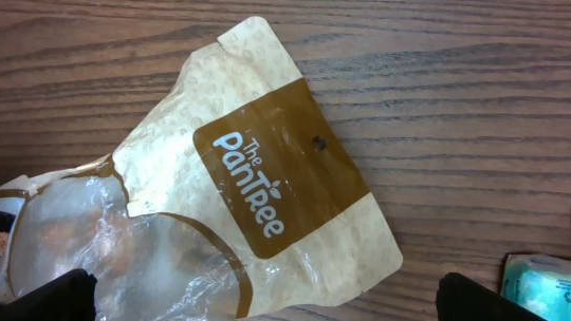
Q: Checking: how far is the spot at pixel [437, 260] from the spot at pixel [157, 317]?
(a) 30 cm (b) 8 cm (c) 15 cm
A: (c) 15 cm
Q: what depth is the spot at pixel [268, 163] at
(a) 25 cm (b) 17 cm
A: (b) 17 cm
Q: how far away is the spot at pixel [496, 65] from the camera in this shot
(a) 27 cm (b) 18 cm
A: (b) 18 cm
Q: Which is at less depth: the spot at pixel [157, 317] or the spot at pixel [161, 92]?
(a) the spot at pixel [157, 317] (b) the spot at pixel [161, 92]
A: (a) the spot at pixel [157, 317]
Q: Find the real distance, not the image one, between the spot at pixel [268, 163] and the spot at pixel [449, 118].
(a) 10 cm (b) 6 cm (c) 4 cm
A: (a) 10 cm
Q: Camera-to-spot at pixel [510, 21] range?
(a) 80 cm (b) 38 cm (c) 18 cm (d) 169 cm
A: (c) 18 cm
